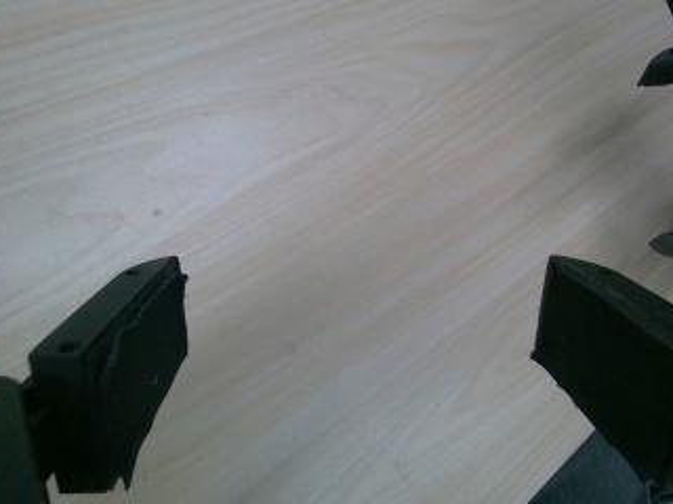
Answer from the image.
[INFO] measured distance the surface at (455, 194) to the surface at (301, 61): 0.11 m
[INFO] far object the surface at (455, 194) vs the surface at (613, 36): The surface at (613, 36)
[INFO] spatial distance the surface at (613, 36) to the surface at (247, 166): 0.30 m
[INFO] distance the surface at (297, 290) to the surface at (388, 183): 0.08 m
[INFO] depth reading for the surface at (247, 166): 0.21 m
